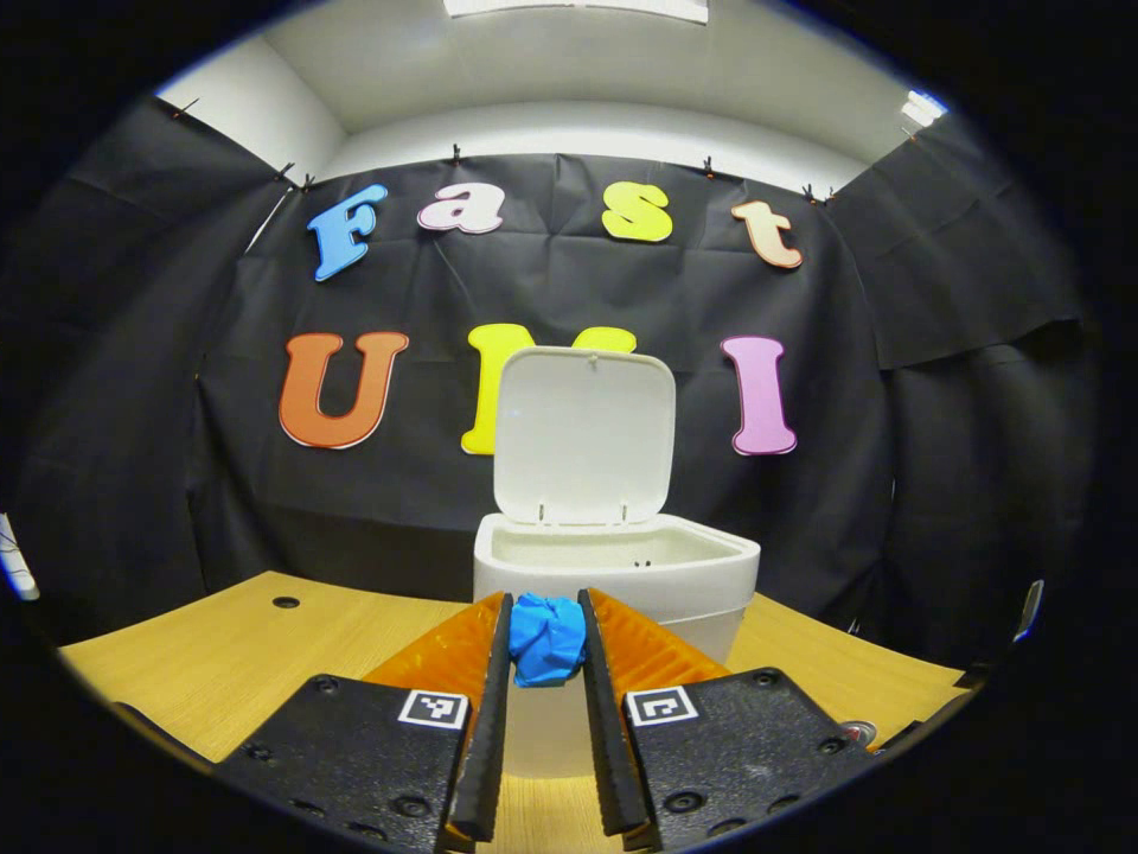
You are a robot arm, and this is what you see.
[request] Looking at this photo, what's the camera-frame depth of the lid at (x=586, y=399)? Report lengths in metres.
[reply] Looks like 0.359 m.
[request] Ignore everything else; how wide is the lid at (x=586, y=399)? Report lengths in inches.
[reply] Around 7.0 in, I'd say.
